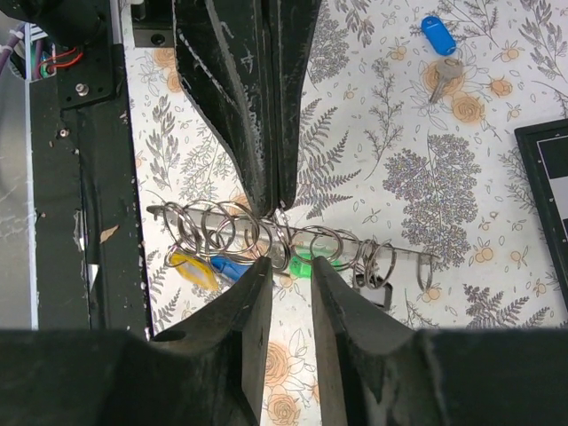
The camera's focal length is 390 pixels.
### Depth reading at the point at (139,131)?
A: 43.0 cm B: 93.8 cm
A

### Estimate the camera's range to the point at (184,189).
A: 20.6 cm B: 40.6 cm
B

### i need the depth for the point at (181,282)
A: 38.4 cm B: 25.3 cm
A

